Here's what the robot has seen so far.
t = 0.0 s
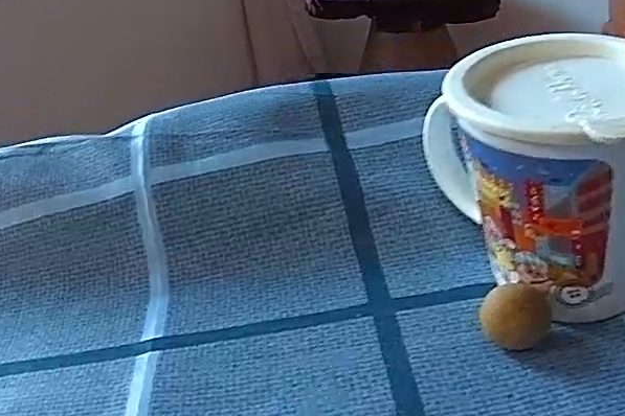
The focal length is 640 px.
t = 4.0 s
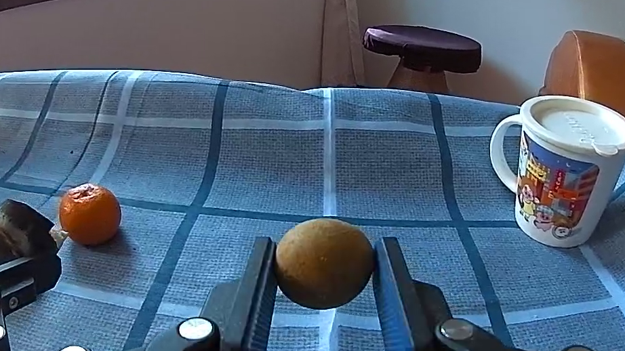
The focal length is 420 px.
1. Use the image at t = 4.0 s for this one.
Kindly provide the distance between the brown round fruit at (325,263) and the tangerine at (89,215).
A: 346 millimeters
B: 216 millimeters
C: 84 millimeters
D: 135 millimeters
B
